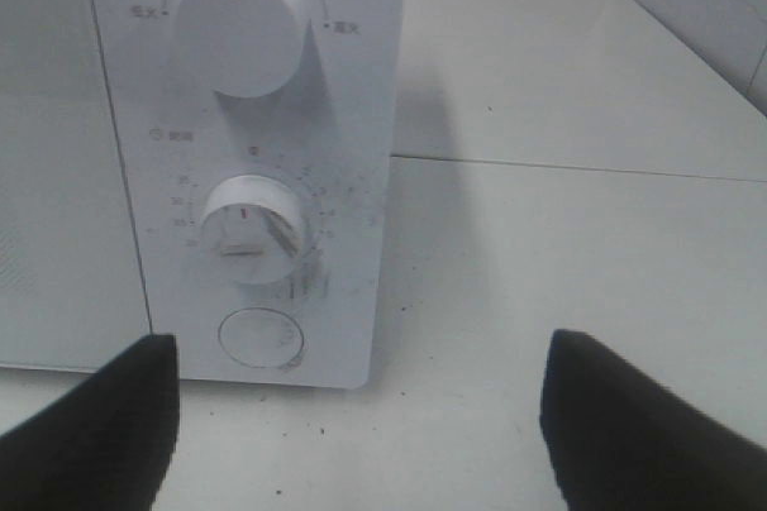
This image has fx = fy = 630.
The button: how far in front of the fingers, along the direction the hand points? Report lengths in millimetres. 131 mm
The button sits on which side of the fingers, left or right? Left
